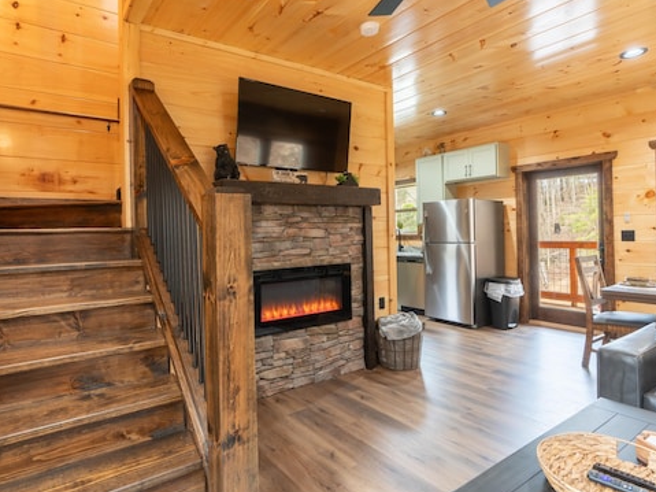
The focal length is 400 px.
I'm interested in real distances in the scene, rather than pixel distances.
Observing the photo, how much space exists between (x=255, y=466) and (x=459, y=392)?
210 cm

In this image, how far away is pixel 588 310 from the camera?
360 centimetres

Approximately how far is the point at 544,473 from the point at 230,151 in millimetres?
2617

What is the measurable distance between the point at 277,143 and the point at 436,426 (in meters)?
2.25

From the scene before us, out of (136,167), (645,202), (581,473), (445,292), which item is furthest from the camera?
(445,292)

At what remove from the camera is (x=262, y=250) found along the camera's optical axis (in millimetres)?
3002

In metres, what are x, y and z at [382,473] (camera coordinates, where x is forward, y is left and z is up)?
(2.10, -0.27, -1.15)

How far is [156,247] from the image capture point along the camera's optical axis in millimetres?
2291

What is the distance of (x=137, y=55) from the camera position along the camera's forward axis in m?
2.55

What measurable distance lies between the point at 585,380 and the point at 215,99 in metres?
3.61

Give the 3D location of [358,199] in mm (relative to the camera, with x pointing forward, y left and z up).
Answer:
(3402, -244, 396)

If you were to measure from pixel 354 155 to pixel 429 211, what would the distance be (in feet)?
6.80

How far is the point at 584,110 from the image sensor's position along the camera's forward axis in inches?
187

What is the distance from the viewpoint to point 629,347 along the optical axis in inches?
86.6

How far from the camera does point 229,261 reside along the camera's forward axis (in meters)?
1.34

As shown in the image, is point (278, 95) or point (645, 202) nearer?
point (278, 95)

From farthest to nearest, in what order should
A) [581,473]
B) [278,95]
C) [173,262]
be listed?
1. [278,95]
2. [173,262]
3. [581,473]

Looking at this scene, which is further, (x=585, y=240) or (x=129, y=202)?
(x=585, y=240)

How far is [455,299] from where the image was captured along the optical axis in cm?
523

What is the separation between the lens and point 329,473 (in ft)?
6.86

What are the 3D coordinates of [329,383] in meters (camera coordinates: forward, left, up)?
(3.30, 0.00, -1.10)

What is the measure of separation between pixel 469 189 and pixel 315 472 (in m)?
4.79

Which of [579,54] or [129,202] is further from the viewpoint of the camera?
[579,54]
